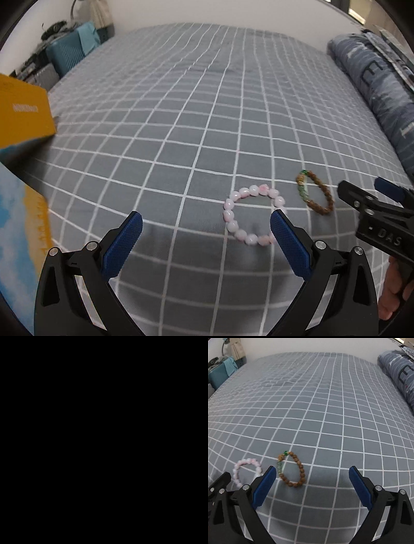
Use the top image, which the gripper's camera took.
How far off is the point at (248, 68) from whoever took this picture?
390 mm.
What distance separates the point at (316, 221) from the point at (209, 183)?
142 mm.
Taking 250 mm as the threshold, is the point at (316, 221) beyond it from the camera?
No.
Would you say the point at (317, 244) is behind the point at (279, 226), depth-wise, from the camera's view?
No.
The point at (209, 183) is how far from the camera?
181 mm.
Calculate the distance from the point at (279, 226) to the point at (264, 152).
135 mm.
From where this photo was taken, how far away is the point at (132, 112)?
258 mm.
